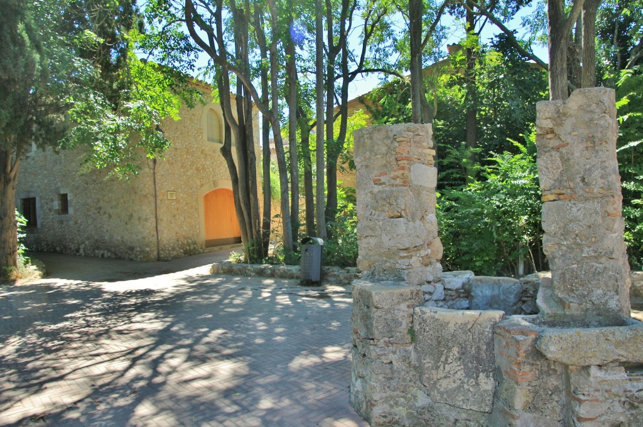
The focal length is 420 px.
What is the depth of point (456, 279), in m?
4.50
